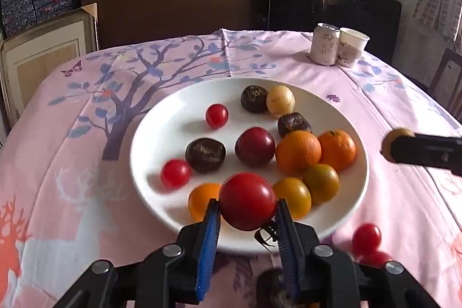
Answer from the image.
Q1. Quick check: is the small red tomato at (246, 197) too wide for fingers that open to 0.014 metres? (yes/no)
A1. yes

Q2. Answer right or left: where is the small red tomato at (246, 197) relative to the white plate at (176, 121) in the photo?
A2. right

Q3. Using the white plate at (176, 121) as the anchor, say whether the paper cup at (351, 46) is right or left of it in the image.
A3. right

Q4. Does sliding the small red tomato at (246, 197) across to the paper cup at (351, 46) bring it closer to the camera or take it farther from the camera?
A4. farther

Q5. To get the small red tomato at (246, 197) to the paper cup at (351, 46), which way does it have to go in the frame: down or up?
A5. up

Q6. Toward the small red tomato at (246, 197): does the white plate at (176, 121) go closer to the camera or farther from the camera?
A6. closer

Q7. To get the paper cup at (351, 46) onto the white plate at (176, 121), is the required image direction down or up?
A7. down

